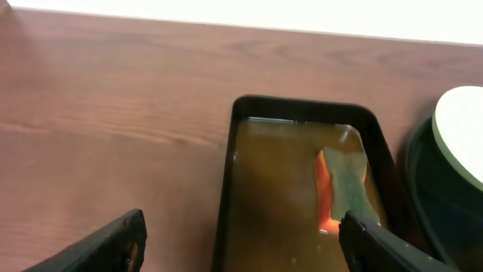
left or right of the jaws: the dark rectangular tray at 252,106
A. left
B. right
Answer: B.
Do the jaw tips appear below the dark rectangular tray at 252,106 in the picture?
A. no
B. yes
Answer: B.
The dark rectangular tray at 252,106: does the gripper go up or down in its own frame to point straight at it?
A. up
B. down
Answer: B.
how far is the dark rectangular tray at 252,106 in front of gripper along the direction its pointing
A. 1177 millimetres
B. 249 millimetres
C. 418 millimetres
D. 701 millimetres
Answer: B.
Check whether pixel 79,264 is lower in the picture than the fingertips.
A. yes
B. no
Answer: A.
